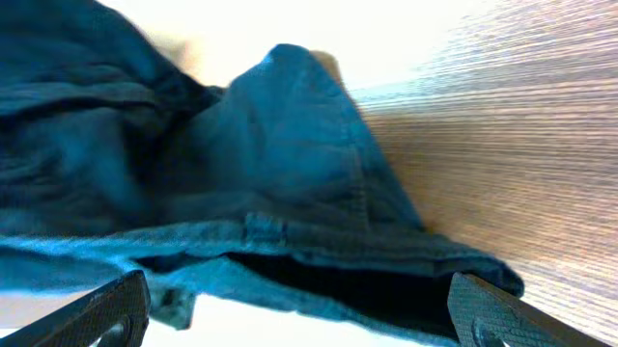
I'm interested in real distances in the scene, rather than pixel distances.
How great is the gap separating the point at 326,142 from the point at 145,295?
20.3 centimetres

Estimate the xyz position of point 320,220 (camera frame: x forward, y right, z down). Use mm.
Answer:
(238, 11, 36)

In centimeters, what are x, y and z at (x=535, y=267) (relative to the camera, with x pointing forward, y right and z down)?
(16.0, 11.9, 4.9)

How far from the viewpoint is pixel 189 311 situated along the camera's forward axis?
543 mm

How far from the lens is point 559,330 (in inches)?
2.41

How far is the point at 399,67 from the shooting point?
0.806 ft

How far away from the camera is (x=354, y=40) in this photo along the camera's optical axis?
29.1cm

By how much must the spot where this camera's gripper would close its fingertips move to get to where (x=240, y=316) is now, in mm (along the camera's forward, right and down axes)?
(310, -84, 152)

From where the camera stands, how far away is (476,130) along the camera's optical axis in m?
0.192

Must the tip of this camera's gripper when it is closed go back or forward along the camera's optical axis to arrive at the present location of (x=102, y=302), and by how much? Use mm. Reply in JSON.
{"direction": "back", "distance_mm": 23}

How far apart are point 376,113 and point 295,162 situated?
3.12 inches

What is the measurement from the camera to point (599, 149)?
146 millimetres

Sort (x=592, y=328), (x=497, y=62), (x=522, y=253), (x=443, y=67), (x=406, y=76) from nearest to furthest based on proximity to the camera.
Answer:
1. (x=592, y=328)
2. (x=522, y=253)
3. (x=497, y=62)
4. (x=443, y=67)
5. (x=406, y=76)

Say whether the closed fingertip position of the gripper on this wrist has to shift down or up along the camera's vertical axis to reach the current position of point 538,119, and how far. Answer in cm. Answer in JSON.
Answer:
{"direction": "up", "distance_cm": 6.4}

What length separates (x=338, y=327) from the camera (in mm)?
265

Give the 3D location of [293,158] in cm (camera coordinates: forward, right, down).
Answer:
(27.6, -1.1, -1.2)

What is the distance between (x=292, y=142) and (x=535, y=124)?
0.588 ft

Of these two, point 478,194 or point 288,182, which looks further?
point 288,182

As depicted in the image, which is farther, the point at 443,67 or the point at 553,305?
the point at 443,67

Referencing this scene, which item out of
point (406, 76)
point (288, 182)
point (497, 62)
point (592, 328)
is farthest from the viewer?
point (288, 182)

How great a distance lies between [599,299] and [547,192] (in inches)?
2.03

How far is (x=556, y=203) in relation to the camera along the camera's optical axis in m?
0.156

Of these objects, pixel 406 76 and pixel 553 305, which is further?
pixel 406 76

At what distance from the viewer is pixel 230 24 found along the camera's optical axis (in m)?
0.558

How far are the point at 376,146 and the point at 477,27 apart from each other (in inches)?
4.15

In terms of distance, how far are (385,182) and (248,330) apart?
0.272 metres

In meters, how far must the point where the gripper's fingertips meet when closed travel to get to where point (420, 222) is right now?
0.145
